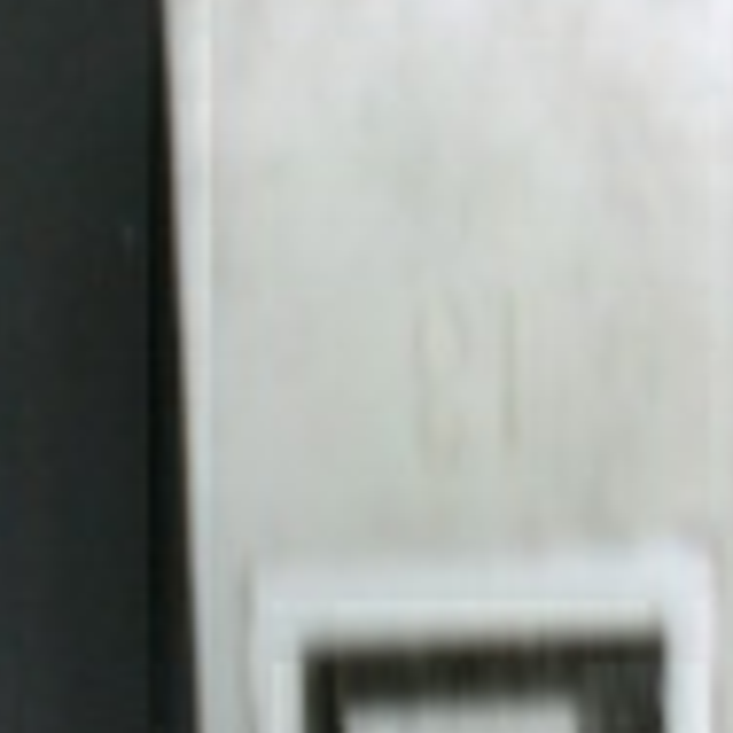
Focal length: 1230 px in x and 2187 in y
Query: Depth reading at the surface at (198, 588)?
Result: Roughly 2.5 inches
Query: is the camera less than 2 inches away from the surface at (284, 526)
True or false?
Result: False
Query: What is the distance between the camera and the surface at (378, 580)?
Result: Roughly 2.5 inches
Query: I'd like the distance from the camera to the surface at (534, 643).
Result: Roughly 2.5 inches
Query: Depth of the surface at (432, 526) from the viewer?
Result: Roughly 2.4 inches
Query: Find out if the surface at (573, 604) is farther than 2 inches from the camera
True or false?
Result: True
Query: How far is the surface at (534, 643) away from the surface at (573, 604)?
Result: Roughly 0.1 inches
